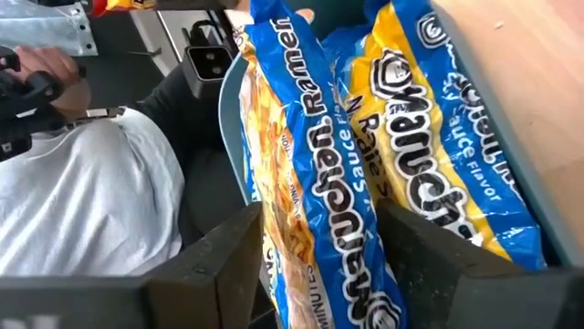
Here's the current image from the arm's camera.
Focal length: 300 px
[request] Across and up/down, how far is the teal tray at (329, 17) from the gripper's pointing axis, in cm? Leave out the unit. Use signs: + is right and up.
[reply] [0.8, 7.3]
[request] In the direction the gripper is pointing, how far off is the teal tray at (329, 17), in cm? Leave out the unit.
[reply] 7.0
